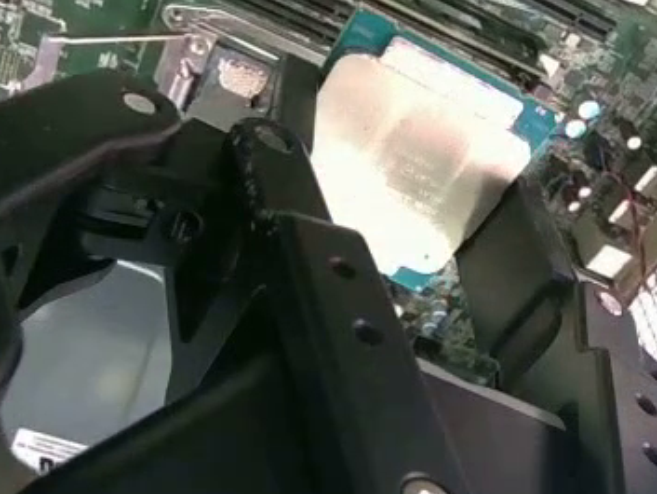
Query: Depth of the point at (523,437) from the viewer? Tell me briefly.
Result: Approximately 3.5in.
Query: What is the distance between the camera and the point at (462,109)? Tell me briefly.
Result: Looks like 5.3in.
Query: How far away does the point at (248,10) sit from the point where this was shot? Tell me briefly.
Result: Roughly 10.7in from the viewpoint.
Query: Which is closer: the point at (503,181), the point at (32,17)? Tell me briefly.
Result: The point at (503,181) is nearer the lens.
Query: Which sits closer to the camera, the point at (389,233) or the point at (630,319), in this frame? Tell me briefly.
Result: Pretty sure it's the point at (630,319).
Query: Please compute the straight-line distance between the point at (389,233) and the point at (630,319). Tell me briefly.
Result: Roughly 2.1in in a straight line.
